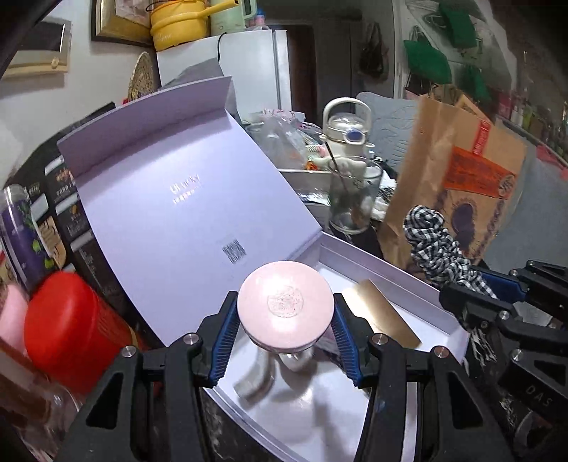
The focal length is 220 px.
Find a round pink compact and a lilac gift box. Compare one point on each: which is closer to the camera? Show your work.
Round pink compact: pixel (284, 302), depth ≈ 10.5 cm
Lilac gift box: pixel (186, 204), depth ≈ 20.4 cm
Depths: 10.5 < 20.4
Closer to the camera: round pink compact
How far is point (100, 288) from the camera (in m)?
0.188
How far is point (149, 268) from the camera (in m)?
0.172
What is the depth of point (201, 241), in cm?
20.2
